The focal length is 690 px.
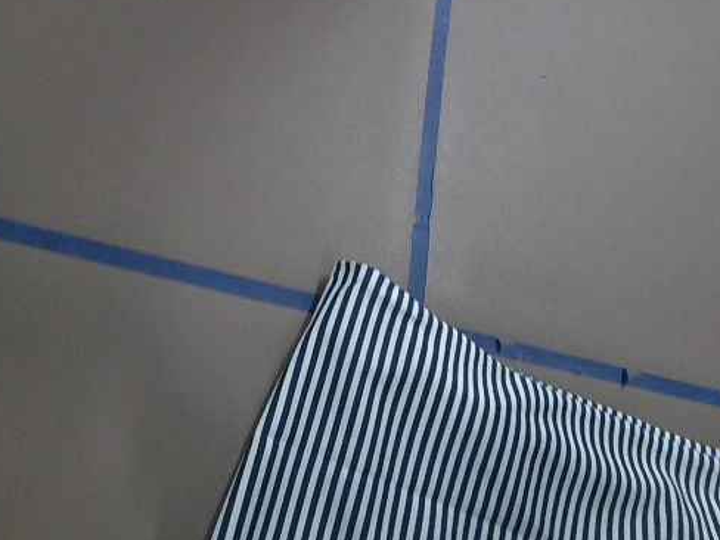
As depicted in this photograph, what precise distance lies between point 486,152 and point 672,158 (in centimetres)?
14.1

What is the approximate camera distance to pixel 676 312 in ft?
1.332

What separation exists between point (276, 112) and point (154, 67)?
0.220ft

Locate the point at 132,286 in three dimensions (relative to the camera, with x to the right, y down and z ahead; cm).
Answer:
(-10.4, 0.8, 31.7)

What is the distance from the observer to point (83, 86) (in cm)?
34.3

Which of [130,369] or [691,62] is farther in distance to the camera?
[691,62]

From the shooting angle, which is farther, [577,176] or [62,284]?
[577,176]

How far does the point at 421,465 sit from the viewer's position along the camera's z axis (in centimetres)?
32.7

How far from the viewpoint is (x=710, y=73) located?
49.3cm

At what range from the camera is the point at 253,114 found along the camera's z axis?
1.203ft

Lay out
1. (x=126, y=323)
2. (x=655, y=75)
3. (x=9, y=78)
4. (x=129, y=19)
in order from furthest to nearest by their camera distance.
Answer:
(x=655, y=75), (x=129, y=19), (x=9, y=78), (x=126, y=323)

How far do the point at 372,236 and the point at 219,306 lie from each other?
0.290 feet

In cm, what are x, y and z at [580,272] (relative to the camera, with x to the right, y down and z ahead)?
(12.8, 0.1, 39.5)

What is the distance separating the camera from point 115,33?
35.9cm

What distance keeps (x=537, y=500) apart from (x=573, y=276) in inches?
5.01

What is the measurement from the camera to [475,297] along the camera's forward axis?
368 millimetres

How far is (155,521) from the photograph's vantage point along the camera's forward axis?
0.287 meters

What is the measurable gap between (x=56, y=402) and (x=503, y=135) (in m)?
0.282

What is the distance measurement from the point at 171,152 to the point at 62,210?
0.059 metres

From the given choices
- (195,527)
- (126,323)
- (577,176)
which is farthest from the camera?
(577,176)

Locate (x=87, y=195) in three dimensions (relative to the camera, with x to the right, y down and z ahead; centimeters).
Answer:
(-12.8, -3.5, 32.5)

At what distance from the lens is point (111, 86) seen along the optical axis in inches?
13.70

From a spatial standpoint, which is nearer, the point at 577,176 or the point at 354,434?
the point at 354,434
